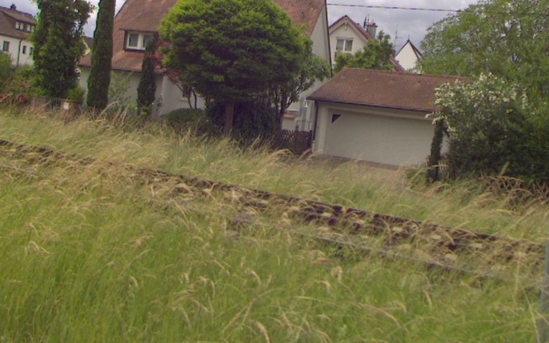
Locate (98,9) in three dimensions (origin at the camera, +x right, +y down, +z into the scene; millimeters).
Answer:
(-8419, -7436, 31092)

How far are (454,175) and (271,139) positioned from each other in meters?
8.69

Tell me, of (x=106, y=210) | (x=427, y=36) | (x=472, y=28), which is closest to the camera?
(x=106, y=210)

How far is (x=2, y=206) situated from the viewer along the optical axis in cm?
561

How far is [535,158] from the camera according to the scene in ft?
62.6

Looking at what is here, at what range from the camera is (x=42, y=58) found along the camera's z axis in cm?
3020

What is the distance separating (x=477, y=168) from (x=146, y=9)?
88.7 ft

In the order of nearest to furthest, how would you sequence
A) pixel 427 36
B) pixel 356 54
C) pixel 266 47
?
pixel 266 47
pixel 427 36
pixel 356 54

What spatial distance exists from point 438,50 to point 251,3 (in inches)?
680

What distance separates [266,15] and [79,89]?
683 inches

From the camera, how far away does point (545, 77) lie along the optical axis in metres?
23.0

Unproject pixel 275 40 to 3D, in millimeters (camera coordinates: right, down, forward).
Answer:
(26, -4534, 23710)

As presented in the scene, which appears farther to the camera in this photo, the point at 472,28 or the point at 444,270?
the point at 472,28

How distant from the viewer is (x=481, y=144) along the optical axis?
66.2 feet

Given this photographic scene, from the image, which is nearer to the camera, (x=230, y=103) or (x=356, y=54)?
(x=230, y=103)

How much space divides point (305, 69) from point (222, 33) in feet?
17.0

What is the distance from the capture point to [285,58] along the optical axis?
77.5 ft

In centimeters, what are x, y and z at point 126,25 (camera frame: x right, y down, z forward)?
(-888, -835, 3899)

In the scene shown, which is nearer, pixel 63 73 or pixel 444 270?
pixel 444 270

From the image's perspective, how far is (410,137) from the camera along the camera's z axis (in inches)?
1146

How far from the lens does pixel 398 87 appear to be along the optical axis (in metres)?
30.6

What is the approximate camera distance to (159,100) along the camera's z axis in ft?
118

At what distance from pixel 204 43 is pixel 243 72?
5.63 ft
